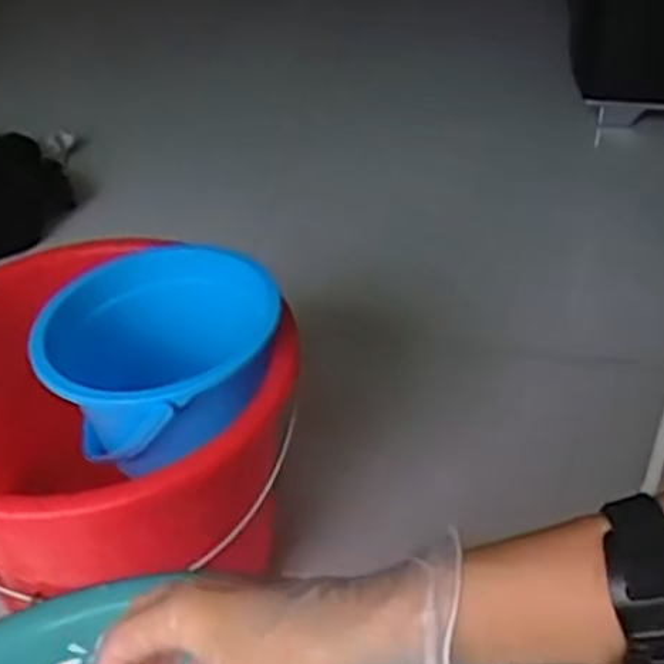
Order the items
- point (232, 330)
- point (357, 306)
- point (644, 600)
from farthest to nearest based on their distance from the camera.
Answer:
point (357, 306), point (232, 330), point (644, 600)

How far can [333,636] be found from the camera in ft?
1.16

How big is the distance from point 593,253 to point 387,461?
1.540 ft

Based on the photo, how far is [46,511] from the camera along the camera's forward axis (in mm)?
654

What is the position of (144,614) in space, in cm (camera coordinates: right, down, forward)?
(-7.8, 11.8, 38.9)

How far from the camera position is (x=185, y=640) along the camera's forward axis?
37.7 centimetres

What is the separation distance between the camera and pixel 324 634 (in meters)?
0.35

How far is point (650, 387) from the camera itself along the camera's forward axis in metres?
1.26

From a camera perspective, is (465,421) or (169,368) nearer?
(169,368)

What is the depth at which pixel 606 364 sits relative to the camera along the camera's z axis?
4.101 feet

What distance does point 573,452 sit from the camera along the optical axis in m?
1.37

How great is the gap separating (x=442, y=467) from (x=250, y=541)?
0.53 meters

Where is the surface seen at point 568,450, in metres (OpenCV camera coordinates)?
(0.362, 0.181, 1.373)

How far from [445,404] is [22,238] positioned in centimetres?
73.5

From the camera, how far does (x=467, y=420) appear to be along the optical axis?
4.477 feet

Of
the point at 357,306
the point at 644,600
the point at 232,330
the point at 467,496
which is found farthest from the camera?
the point at 467,496

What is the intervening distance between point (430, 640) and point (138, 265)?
0.60 meters

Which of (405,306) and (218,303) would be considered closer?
(218,303)

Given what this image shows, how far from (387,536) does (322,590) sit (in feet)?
3.72

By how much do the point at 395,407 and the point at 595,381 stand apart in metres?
0.30

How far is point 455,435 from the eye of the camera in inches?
54.45

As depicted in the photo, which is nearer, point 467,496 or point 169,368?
point 169,368

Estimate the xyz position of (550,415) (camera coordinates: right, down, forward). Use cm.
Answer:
(32.7, 12.6, 133.6)
